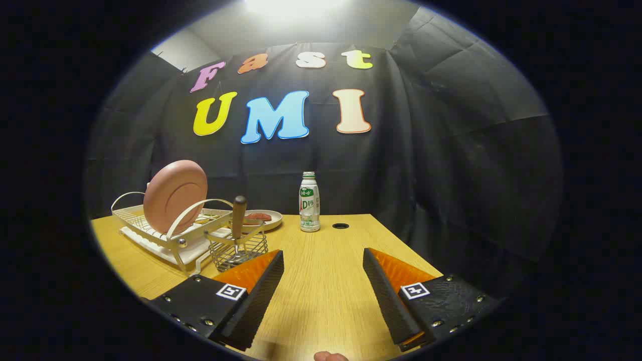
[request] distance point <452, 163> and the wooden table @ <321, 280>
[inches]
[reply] The distance is about 24.1 inches.
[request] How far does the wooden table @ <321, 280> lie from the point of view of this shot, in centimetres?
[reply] Estimated at 20.5 centimetres.
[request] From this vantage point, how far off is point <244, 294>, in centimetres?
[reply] 6.3 centimetres from the camera.
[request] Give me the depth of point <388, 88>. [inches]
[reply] Somewhere near 27.7 inches.
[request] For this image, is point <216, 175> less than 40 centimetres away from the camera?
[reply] no
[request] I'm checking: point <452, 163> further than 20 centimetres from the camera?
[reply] yes
